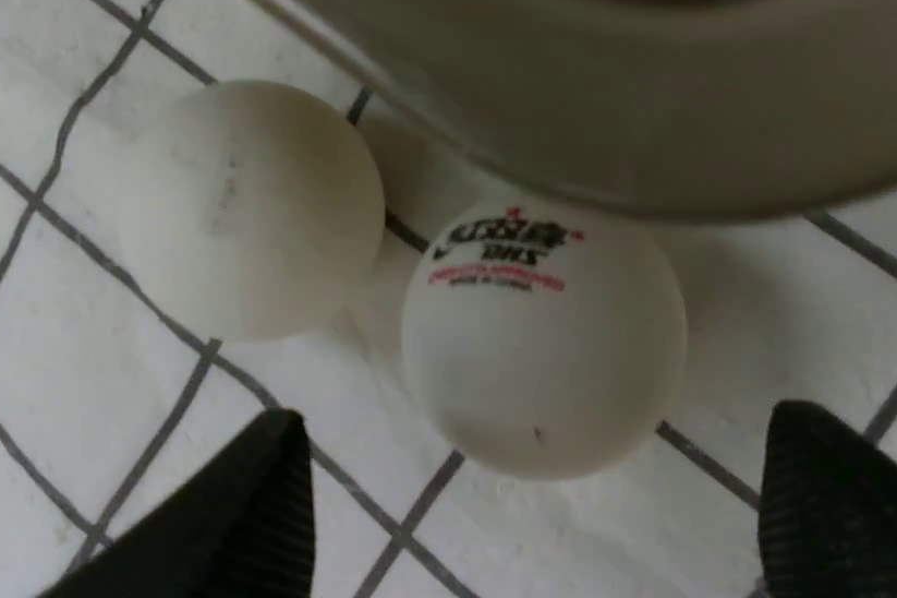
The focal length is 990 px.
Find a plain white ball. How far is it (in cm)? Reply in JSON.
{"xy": [249, 225], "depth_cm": 14.1}
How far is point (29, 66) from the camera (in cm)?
19.4
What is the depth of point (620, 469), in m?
0.155
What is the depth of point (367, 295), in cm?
17.0
